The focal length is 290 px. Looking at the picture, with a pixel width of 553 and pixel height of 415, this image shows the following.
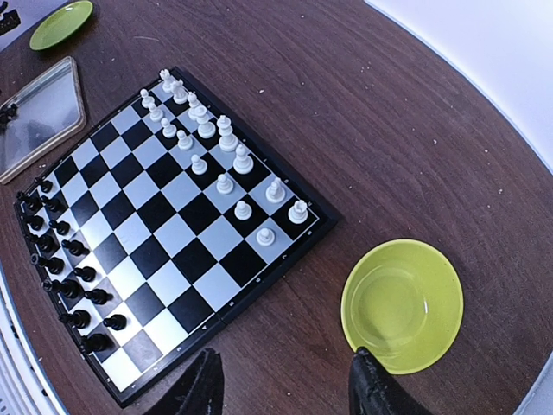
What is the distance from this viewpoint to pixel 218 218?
0.886 feet

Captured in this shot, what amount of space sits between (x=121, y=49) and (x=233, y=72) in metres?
0.205

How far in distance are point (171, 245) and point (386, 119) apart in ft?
0.927

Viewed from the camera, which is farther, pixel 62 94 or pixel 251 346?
pixel 62 94

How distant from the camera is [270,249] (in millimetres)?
263

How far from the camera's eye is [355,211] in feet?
0.967

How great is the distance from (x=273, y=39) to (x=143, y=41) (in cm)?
20.6

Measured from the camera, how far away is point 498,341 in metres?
0.248

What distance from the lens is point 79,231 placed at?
260 mm

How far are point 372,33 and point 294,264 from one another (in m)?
0.375

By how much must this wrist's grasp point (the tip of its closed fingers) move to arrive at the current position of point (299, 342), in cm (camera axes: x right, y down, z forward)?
(1.5, 7.2, 15.8)

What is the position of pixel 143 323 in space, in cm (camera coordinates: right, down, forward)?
(-12.7, 10.8, 23.4)

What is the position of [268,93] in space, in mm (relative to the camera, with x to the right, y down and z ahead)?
(-16, -136, 341)

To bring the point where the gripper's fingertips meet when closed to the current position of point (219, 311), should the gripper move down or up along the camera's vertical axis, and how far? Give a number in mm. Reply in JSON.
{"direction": "down", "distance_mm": 38}

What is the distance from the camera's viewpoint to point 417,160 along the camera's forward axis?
12.53 inches

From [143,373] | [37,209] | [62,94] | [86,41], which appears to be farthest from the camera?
[86,41]

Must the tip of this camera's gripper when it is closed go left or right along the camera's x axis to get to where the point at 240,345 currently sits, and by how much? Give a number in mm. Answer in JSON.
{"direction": "left", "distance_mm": 39}

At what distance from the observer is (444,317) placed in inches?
8.80

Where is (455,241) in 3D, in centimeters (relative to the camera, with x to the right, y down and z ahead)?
(19.5, 4.0, 28.7)

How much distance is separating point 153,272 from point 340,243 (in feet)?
0.596

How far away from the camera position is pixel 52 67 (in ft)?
1.137

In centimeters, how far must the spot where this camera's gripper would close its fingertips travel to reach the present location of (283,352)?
17.5

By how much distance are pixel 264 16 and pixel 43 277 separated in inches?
18.46

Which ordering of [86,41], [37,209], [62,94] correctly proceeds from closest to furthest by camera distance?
[37,209] → [62,94] → [86,41]

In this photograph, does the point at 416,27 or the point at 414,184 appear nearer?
the point at 414,184

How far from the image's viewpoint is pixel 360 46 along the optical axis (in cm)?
38.1

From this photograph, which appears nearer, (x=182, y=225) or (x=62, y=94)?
(x=182, y=225)
